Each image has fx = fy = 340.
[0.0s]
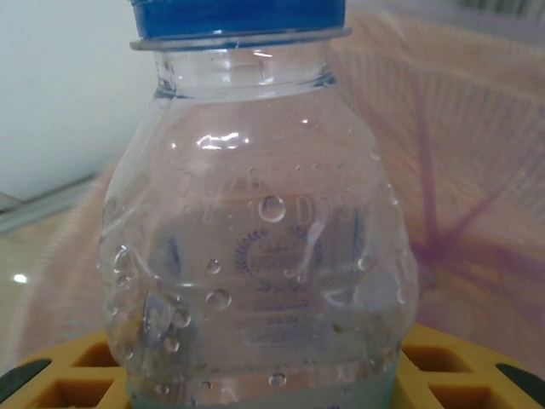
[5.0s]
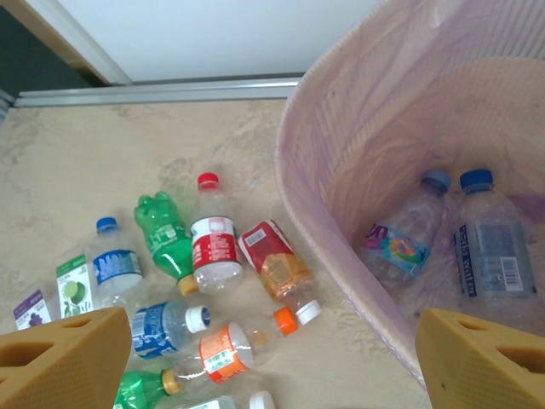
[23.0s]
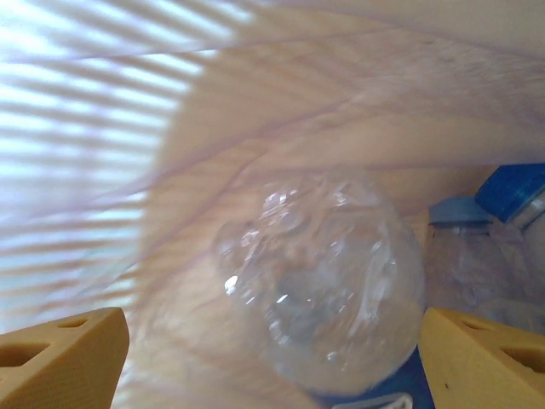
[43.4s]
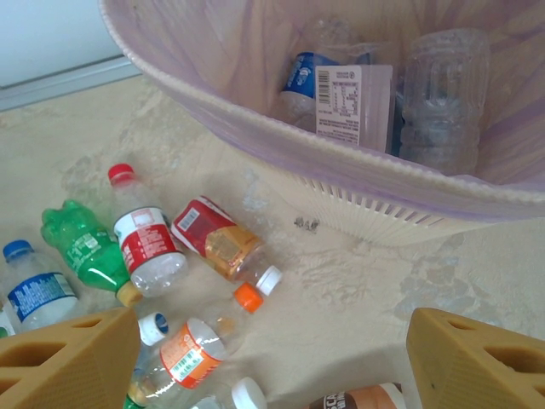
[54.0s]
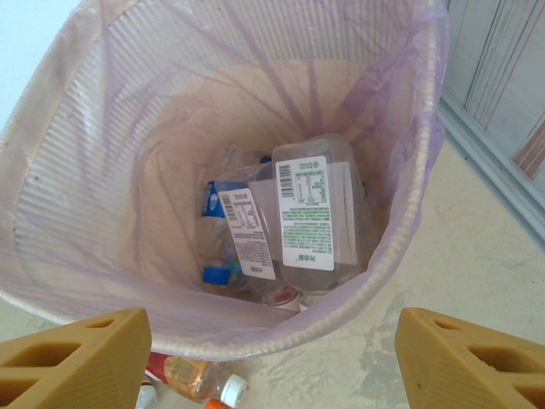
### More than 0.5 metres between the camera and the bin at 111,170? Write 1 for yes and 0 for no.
0

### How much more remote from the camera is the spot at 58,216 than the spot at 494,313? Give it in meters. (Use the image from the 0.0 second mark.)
0.254

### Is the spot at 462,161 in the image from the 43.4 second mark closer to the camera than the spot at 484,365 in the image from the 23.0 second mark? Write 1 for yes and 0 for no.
0

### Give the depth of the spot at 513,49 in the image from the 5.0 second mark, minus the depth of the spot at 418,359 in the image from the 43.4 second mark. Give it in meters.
0.186

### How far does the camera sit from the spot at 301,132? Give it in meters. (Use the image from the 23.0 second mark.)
0.094

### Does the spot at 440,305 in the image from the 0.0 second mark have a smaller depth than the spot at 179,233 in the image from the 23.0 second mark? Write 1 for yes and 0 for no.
0

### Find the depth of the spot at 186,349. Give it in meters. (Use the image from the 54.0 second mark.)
0.121

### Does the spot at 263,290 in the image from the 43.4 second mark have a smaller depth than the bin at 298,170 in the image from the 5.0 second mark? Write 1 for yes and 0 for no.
0

